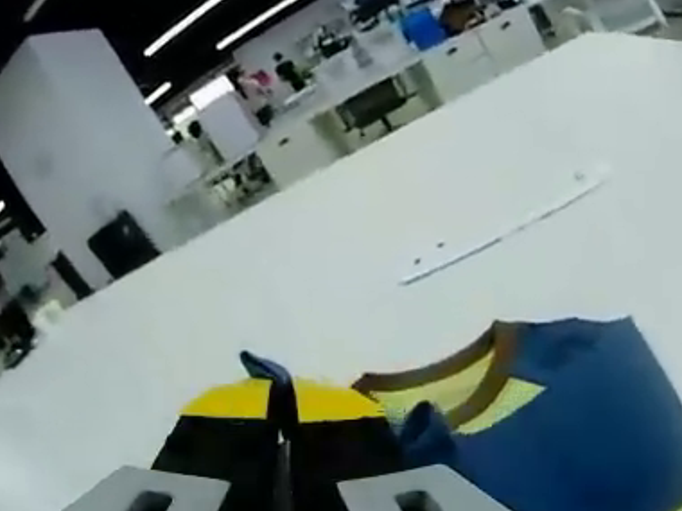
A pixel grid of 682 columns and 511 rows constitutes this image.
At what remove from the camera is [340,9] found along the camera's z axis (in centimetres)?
503.9

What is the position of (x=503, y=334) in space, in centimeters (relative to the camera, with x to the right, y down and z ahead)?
(12.9, 6.4, 27.7)

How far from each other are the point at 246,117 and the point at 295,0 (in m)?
4.020

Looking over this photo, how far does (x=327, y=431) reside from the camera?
0.086 metres

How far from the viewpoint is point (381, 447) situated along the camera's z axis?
0.078 meters

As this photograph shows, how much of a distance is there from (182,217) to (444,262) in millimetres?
2813

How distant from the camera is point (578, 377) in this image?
8.43 inches

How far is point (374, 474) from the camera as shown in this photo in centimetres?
6.9

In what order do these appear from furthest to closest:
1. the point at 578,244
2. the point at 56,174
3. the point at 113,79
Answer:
the point at 113,79 > the point at 56,174 > the point at 578,244

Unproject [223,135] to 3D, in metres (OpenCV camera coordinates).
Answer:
(-0.741, -0.764, 2.253)

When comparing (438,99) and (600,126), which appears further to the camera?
(438,99)

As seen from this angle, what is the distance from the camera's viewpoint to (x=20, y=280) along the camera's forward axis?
14.419ft

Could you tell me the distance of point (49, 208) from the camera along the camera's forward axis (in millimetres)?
2438

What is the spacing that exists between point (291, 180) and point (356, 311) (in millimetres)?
2003

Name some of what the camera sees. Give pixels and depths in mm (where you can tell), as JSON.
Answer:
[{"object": "blue sleeve", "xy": [578, 445]}, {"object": "thin white strip", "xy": [507, 230], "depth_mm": 399}]

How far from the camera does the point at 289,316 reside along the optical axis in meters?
0.491

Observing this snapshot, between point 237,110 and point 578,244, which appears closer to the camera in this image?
point 578,244

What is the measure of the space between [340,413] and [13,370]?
60.54 inches
